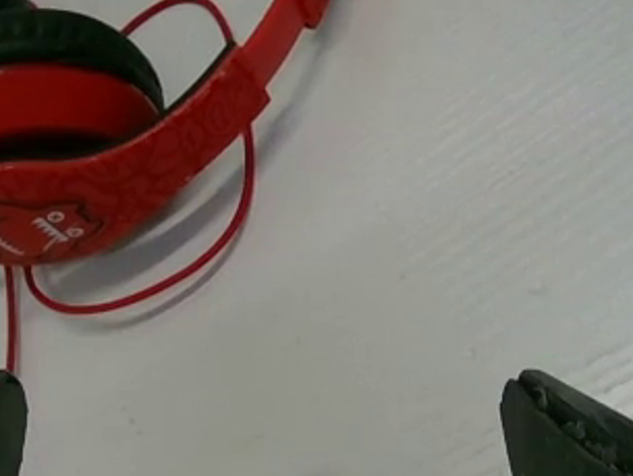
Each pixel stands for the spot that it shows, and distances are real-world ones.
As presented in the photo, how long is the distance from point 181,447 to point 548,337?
11.5cm

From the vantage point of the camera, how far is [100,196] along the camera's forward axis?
0.241 metres

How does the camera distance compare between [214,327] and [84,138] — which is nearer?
[84,138]

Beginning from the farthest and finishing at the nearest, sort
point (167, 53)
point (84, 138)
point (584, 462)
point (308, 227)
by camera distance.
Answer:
point (167, 53) → point (308, 227) → point (84, 138) → point (584, 462)

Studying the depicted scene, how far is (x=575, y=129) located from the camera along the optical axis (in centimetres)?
23.1

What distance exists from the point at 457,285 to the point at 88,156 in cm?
11.1

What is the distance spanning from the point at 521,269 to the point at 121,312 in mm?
136

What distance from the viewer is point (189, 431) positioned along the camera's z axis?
25.1 cm

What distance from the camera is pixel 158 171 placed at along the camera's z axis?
0.243m

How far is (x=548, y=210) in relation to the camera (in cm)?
22.6

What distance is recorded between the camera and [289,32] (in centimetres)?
25.5

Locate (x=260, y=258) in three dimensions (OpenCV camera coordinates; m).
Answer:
(-0.018, 0.007, 0.261)

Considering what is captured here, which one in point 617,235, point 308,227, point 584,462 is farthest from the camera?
point 308,227

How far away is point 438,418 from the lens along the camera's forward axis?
22.0 centimetres

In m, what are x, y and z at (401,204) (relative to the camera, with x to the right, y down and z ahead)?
(0.025, -0.010, 0.246)

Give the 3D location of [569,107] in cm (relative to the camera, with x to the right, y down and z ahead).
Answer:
(7.1, -3.7, 23.4)

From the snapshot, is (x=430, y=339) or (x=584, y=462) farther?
(x=430, y=339)

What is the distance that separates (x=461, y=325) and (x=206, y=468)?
0.088m

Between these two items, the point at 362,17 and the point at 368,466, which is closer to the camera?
the point at 368,466

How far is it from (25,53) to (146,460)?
12.8 cm

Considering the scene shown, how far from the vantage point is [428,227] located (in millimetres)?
240

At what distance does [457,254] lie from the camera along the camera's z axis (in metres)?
0.233

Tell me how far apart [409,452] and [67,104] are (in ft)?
0.448
